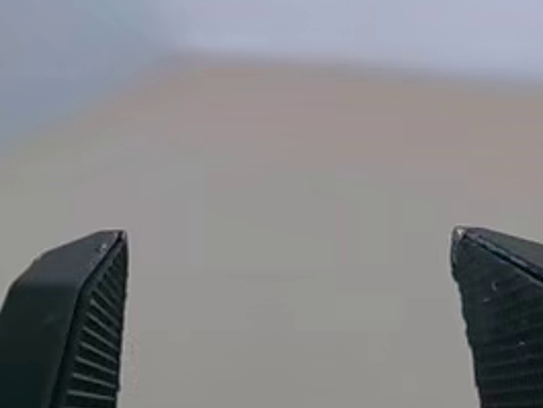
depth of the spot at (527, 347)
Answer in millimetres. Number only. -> 85
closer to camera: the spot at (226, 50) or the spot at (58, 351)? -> spot at (58, 351)
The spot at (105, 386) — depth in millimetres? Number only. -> 84
